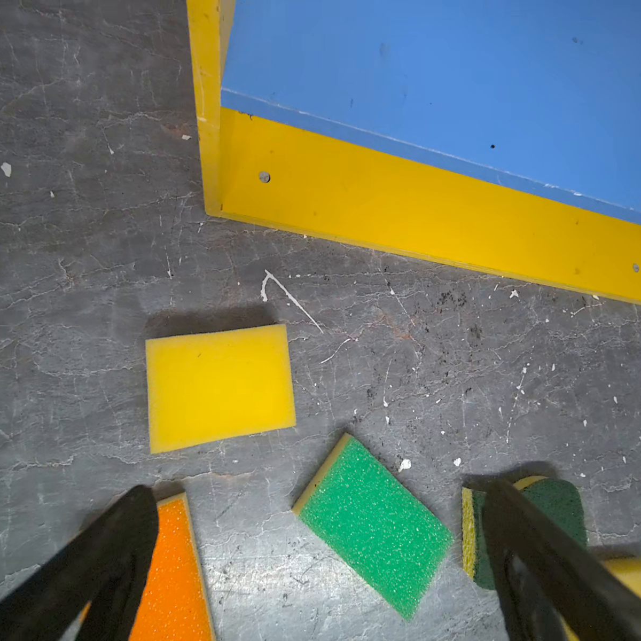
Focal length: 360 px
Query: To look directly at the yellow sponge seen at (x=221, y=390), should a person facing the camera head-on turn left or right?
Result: right
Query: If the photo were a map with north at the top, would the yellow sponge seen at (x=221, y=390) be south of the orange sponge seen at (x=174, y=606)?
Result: no
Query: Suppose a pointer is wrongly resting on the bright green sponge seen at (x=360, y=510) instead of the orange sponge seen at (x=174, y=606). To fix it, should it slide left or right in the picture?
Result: left
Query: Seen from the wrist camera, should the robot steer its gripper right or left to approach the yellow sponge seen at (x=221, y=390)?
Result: left
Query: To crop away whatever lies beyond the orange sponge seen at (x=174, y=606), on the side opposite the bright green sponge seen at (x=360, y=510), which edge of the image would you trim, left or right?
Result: left
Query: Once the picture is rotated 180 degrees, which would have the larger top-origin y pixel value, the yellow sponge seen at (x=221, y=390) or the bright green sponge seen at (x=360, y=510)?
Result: the yellow sponge
